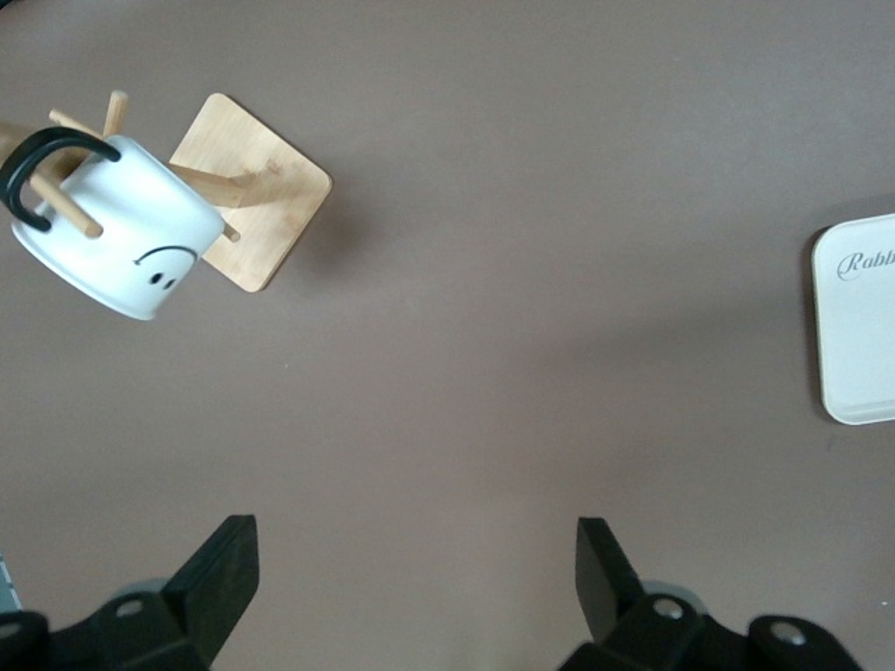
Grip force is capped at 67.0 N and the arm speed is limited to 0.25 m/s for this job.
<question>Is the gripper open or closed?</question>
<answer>Open</answer>
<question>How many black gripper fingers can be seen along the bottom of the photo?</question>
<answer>There are two black gripper fingers.</answer>
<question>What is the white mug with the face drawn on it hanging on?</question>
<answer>The white mug is hanging on a peg of a wooden stand.</answer>
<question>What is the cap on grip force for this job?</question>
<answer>67.0 N</answer>
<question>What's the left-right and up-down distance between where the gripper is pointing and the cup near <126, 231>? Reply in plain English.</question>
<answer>Move 7.2 in left and 4.5 in up to align with the cup near <126, 231>.</answer>
